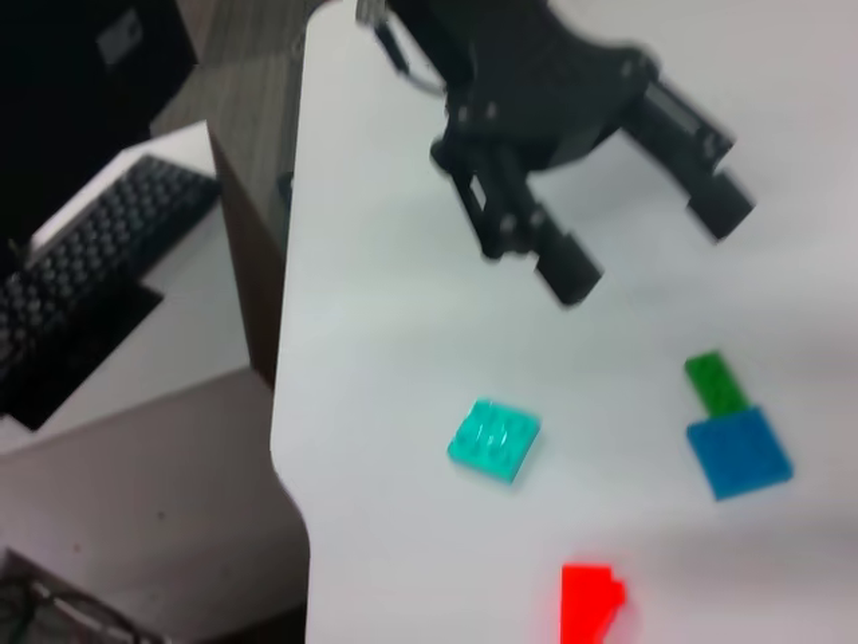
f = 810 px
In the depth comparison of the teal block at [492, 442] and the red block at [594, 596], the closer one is the red block.
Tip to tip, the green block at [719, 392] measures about 28 millimetres.
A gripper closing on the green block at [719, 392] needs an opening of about 15 millimetres.
